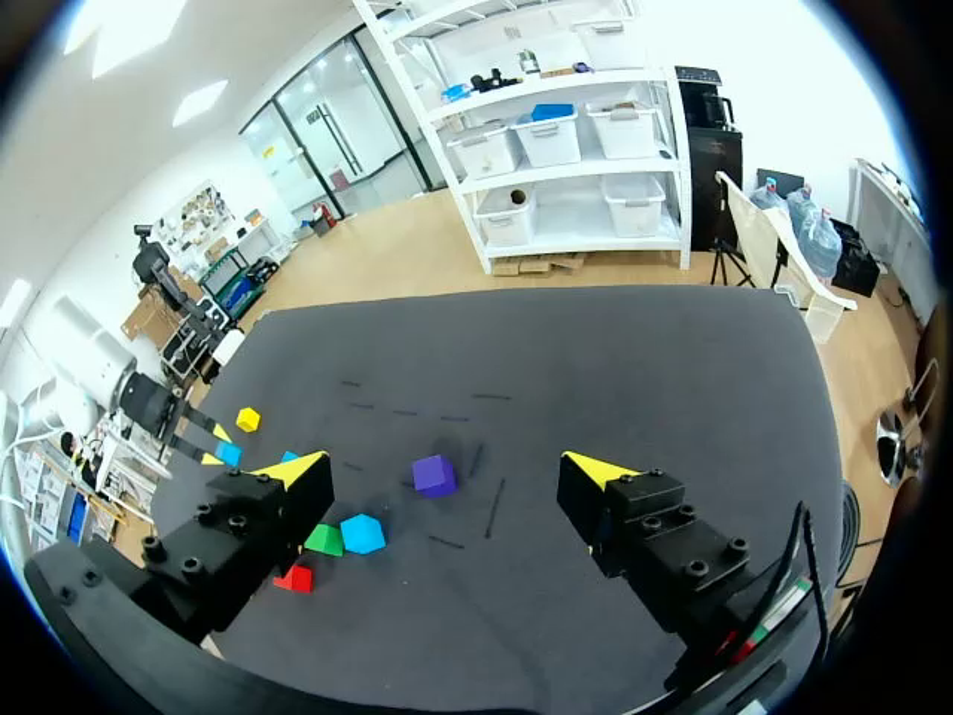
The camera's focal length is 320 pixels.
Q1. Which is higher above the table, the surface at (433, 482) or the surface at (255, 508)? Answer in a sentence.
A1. The surface at (255, 508) is higher.

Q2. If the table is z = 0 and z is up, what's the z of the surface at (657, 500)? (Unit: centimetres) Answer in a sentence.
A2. It's 19.1 centimetres up.

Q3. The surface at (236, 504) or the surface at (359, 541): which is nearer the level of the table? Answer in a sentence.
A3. It's the surface at (359, 541).

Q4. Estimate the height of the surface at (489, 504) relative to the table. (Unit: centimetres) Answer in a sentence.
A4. Its height is 0.0 centimetres.

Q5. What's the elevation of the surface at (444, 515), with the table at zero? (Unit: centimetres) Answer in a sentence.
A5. Its height is 0.0 centimetres.

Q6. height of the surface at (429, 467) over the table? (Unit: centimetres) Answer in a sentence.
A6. Its height is 3.0 centimetres.

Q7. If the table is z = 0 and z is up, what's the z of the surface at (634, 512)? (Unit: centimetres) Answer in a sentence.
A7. It's 19.2 centimetres up.

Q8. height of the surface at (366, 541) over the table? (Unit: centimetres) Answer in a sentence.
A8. It's 2.4 centimetres up.

